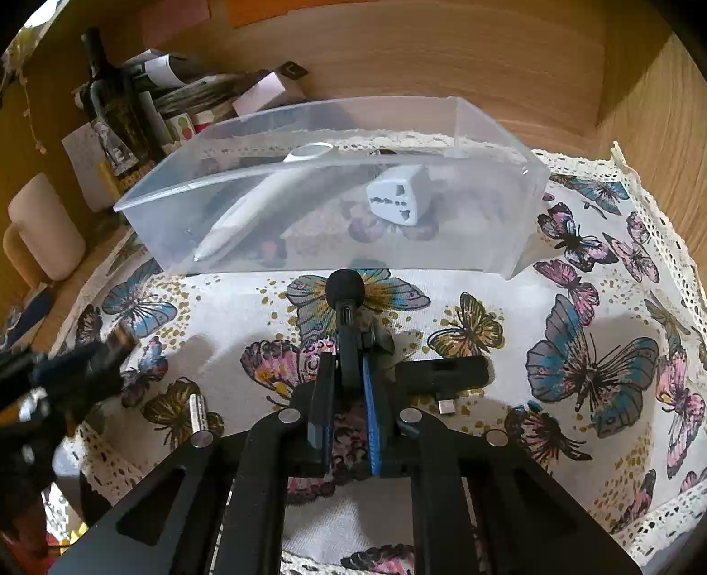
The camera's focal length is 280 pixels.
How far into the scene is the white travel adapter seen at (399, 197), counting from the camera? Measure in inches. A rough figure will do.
Roughly 5 in
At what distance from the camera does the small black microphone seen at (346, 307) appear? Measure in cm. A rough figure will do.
Roughly 13 cm
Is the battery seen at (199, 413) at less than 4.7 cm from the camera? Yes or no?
No
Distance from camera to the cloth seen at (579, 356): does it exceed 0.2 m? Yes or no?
No
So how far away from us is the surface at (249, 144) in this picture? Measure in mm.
Roughly 279 mm
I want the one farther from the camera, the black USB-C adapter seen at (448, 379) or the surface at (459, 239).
The surface at (459, 239)
